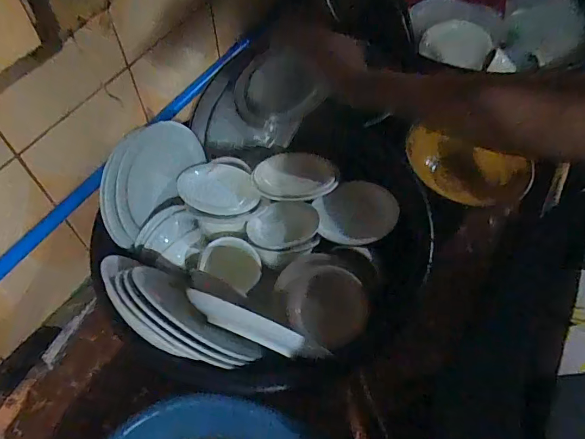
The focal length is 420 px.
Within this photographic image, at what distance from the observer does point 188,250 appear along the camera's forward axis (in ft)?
2.119

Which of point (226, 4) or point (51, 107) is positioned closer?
point (51, 107)

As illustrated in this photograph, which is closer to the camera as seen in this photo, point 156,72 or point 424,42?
point 156,72

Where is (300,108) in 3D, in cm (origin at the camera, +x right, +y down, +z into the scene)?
(1.3, -18.6, 70.9)

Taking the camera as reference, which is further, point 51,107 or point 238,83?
point 238,83

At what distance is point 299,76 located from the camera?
65.8 cm

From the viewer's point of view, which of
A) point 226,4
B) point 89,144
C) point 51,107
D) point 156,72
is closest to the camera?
point 51,107

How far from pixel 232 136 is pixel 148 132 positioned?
172 mm

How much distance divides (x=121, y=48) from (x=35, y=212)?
0.847 ft

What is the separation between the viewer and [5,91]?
1.489 ft

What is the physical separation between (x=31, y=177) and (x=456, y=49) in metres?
0.851

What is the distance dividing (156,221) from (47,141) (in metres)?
0.189

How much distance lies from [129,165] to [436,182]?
0.513 meters

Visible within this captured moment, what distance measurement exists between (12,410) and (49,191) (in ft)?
1.050

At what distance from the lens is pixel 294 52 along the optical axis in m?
0.632

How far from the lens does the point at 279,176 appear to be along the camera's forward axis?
710 millimetres

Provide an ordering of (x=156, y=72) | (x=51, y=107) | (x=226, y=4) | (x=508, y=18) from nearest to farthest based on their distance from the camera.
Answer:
1. (x=51, y=107)
2. (x=156, y=72)
3. (x=226, y=4)
4. (x=508, y=18)

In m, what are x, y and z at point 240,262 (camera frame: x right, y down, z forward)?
(-0.078, 0.064, 0.628)

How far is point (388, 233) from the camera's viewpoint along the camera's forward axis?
24.83 inches

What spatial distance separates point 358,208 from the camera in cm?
65.9

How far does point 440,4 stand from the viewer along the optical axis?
0.907 m

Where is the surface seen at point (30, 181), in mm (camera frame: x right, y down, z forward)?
(-342, -50, 524)

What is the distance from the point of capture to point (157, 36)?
24.47 inches
